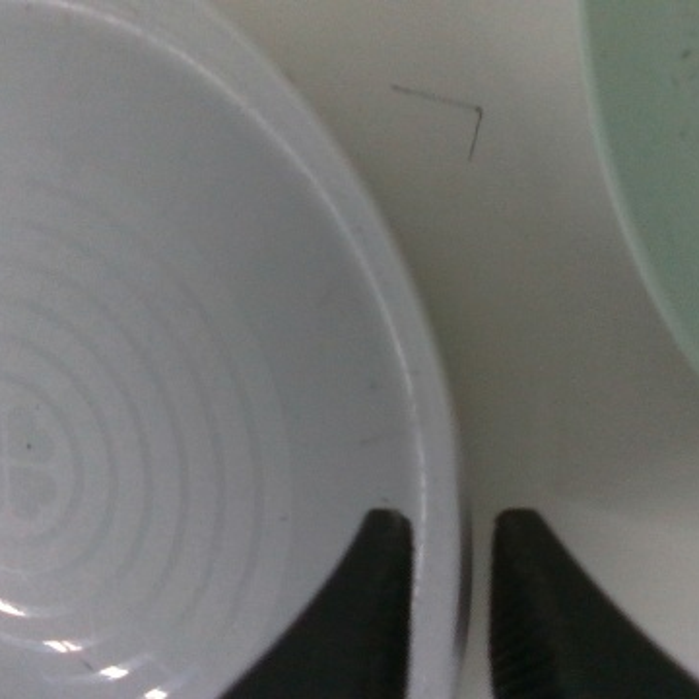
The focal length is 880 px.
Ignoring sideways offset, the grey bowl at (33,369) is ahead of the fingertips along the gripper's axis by 1.5 in.
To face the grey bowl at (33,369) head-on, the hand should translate 2.7 in to the left and 0.7 in up.
